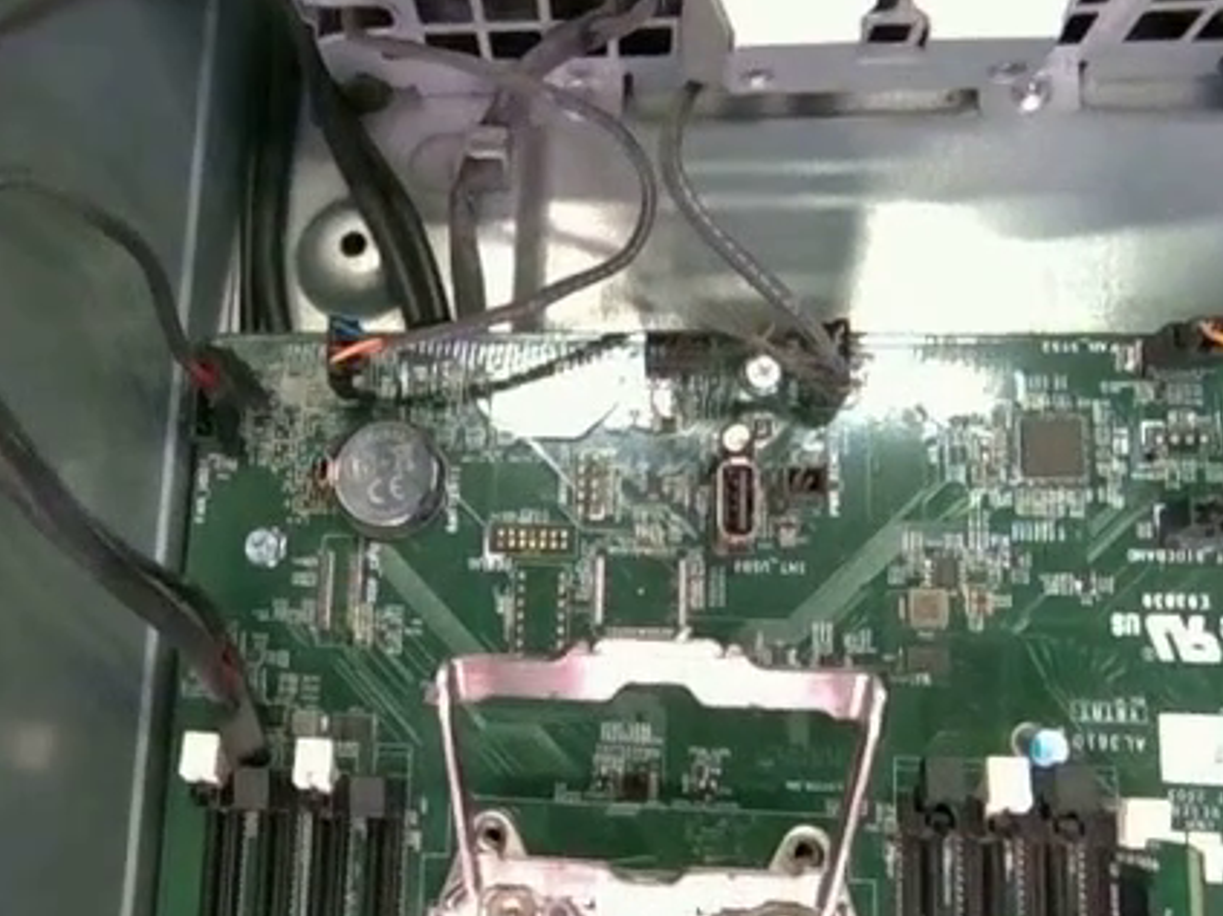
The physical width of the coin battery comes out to 0.8 in.
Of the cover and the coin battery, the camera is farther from the coin battery.
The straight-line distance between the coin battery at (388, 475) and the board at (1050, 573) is 4.8 in.
